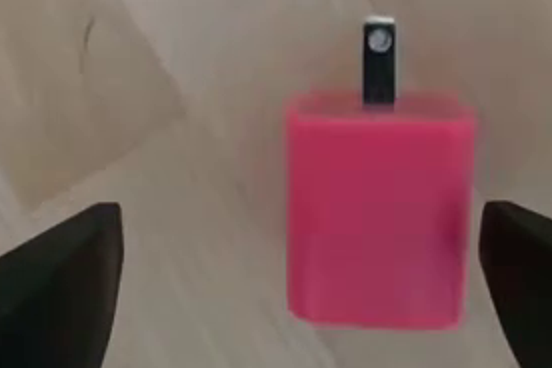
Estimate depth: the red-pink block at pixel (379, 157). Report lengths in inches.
4.3 inches
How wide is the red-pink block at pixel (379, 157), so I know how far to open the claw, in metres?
0.031 metres
